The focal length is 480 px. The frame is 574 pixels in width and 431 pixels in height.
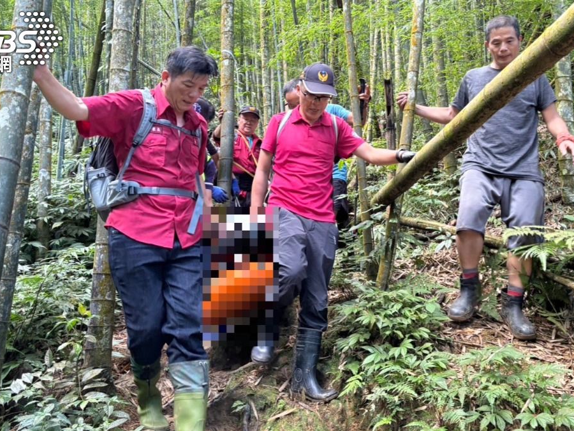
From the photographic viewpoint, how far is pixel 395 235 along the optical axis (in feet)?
10.6

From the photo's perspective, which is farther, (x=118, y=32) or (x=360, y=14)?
(x=360, y=14)

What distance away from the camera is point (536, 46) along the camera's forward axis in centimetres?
152

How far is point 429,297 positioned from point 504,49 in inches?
68.7

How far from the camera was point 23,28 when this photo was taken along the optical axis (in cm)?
188

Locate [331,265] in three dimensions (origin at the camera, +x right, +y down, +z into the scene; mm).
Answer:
(297, 326, 3121)

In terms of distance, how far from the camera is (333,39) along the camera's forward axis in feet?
24.4

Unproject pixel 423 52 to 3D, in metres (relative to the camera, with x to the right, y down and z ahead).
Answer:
(2.27, -2.72, 7.85)

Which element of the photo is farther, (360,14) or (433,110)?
(360,14)

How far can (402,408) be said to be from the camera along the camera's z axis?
7.94 ft

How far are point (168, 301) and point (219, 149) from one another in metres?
2.03

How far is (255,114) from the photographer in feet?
16.7

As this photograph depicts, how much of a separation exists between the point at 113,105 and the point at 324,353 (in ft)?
6.63

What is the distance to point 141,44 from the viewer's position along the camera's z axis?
41.5ft

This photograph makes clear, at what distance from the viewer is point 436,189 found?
16.5ft

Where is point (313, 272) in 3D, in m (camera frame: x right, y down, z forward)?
(0.17, 0.36, 3.04)

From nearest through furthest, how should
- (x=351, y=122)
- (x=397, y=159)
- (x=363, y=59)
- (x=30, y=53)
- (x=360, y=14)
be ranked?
(x=30, y=53) < (x=397, y=159) < (x=351, y=122) < (x=360, y=14) < (x=363, y=59)

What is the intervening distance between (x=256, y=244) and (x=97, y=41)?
451cm

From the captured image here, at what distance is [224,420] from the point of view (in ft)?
9.95

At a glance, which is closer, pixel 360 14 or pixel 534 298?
pixel 534 298

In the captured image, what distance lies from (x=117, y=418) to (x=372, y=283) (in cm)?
190

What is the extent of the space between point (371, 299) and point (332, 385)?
0.61 meters

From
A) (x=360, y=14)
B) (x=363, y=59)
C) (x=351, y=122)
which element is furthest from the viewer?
(x=363, y=59)
